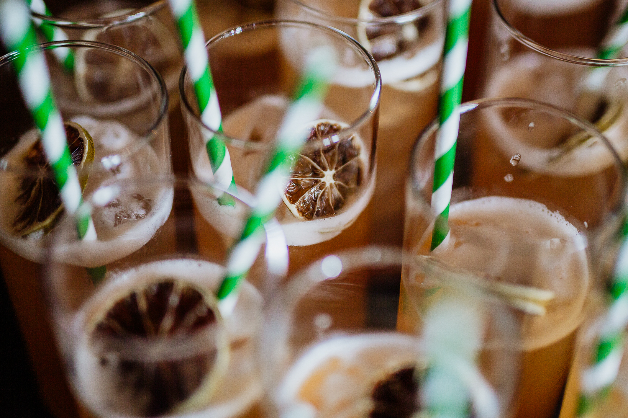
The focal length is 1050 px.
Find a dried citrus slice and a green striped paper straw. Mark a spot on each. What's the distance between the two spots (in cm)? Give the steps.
Dried citrus slice: pixel (45, 183), depth ≈ 32.2 cm
Green striped paper straw: pixel (451, 81), depth ≈ 31.2 cm
Difference in the image plane ≈ 12.8 cm
Depth difference = 32.2 - 31.2 = 1.0 cm
Distance = √(difference in the image plane² + depth difference²) = √(12.8² + 1.0²) = 12.8 cm
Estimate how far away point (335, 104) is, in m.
0.39
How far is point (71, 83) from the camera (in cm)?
38.7
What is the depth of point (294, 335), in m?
0.29
